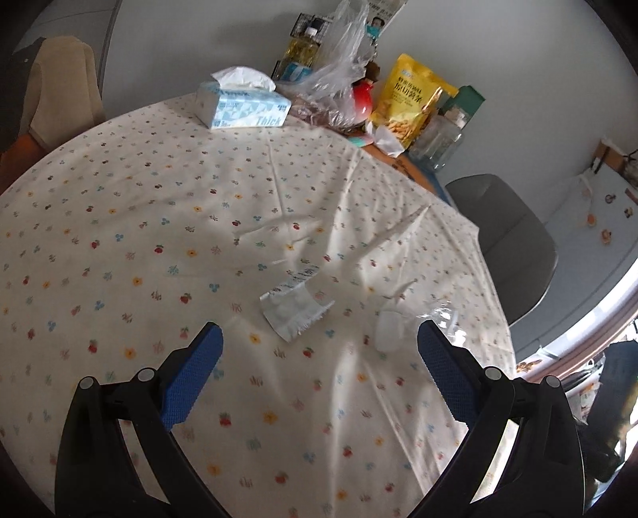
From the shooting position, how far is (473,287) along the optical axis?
1.060 ft

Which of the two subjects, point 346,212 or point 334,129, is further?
point 334,129

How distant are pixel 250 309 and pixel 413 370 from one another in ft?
0.464

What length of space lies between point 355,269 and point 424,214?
0.838 feet

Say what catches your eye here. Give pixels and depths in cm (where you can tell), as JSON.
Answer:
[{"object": "yellow snack bag", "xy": [410, 99], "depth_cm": 57.0}, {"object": "tissue box", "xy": [241, 106], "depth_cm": 29.6}, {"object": "flowered tablecloth", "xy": [159, 222], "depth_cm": 16.6}, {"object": "clear bag", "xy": [339, 71]}, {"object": "silver pill blister pack", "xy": [294, 309], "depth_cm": 16.7}, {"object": "glass jar", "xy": [436, 137]}]

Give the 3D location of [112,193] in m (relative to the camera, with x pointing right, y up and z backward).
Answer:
(-0.188, 0.056, -0.159)

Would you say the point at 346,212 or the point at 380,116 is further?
the point at 380,116

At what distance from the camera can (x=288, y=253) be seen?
204mm

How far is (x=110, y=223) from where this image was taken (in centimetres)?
14.2

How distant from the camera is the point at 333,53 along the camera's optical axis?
434mm

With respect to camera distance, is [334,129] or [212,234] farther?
[334,129]

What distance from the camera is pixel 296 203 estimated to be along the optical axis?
0.261 meters

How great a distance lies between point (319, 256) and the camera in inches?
8.55

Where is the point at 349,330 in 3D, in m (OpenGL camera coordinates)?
(0.022, -0.057, -0.176)

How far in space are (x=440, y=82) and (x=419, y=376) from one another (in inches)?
29.59

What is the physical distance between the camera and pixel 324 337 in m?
0.165

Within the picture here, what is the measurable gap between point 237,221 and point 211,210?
26 mm

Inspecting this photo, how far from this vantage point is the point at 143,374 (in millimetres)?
61
